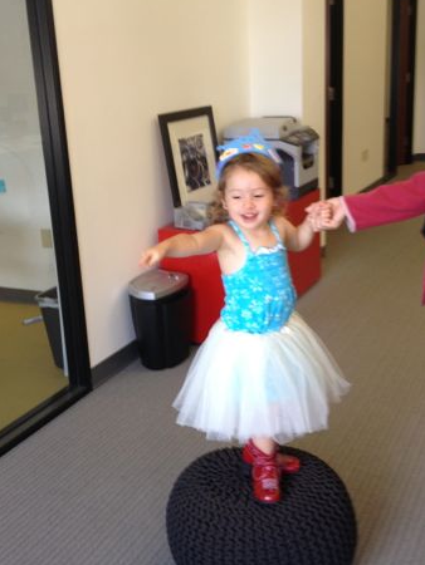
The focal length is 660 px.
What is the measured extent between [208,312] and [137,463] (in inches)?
44.6

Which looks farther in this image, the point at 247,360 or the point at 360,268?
the point at 360,268

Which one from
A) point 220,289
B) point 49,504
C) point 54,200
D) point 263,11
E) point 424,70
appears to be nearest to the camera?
point 49,504

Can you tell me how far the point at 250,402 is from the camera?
5.85 feet

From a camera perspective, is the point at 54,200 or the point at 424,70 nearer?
the point at 54,200

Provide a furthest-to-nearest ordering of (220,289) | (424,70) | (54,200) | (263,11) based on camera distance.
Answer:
(424,70) > (263,11) > (220,289) > (54,200)

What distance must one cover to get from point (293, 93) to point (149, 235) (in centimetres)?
165

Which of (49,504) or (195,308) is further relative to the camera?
(195,308)

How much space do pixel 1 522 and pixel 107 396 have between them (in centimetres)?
93

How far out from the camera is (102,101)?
3.09 m

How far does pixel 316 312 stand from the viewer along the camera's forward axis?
406 centimetres

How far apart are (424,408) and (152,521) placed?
1.34 m

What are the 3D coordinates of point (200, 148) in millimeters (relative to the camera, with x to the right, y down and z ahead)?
(-71, -796, 3887)

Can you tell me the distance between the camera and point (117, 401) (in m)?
3.08

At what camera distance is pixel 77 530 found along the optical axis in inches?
87.2

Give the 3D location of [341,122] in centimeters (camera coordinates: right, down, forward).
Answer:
(121, -151, 615)

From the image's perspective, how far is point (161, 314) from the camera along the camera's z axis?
10.6 feet

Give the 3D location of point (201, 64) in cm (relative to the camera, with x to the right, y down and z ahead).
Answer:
(-6, -132, 395)

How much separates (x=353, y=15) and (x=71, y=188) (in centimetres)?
430

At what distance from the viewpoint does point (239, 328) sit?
1.86 m

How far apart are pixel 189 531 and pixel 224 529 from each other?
10 cm

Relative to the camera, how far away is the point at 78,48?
290 centimetres

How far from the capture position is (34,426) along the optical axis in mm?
2859
